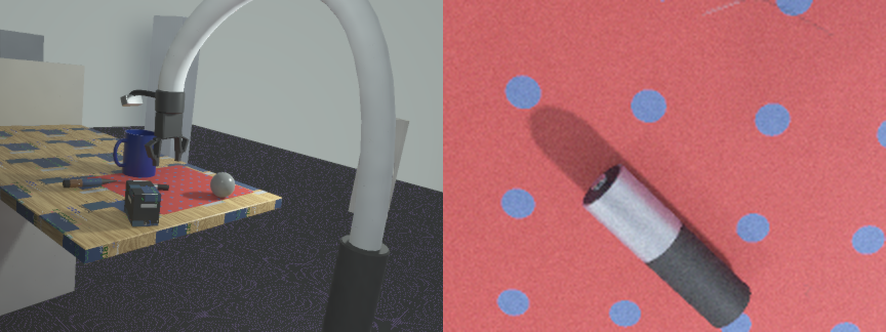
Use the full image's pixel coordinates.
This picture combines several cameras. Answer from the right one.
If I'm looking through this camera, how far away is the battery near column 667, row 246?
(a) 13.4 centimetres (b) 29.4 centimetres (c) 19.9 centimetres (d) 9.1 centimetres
c
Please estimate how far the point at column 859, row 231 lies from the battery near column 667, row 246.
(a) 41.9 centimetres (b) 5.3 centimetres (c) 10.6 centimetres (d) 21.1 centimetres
b
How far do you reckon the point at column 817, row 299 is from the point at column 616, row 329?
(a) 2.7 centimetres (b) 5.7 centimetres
b
